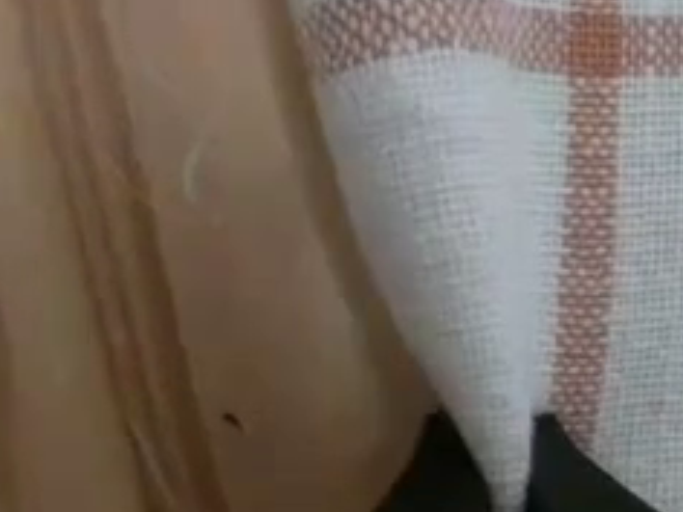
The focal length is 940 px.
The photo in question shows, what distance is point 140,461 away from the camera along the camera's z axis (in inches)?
3.65

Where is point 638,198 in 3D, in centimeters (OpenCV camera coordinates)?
(3.4, -0.7, 10.7)

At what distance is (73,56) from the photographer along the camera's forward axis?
0.091 meters

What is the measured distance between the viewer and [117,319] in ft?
0.302

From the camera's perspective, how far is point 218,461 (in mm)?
94

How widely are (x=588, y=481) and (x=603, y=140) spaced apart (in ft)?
0.134

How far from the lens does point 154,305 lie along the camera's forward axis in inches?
3.65

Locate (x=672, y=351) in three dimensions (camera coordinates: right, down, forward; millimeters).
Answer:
(39, 11, 106)

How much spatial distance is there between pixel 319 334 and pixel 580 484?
0.098ft

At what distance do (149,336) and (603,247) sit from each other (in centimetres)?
5.1

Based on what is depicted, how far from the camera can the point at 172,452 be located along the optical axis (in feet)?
0.306

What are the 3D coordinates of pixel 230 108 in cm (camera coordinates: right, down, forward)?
(-1.1, -1.4, 9.4)

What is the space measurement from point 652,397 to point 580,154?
2.9 cm

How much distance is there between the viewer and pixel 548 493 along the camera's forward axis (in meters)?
0.083

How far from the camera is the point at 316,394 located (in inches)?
3.77

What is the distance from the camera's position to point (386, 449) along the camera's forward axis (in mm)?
97

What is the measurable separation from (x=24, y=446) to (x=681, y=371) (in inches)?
2.83

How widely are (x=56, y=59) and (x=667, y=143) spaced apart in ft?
0.219
